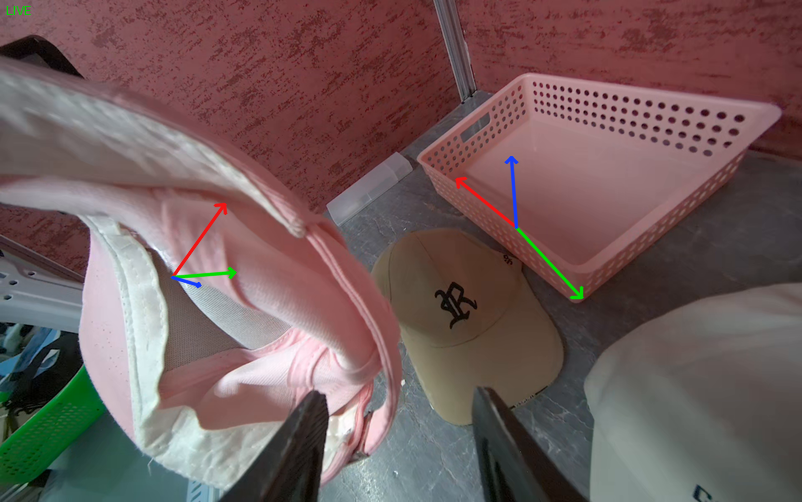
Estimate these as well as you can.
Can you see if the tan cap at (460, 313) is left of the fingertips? no
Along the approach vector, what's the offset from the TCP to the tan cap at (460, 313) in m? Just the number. 0.194
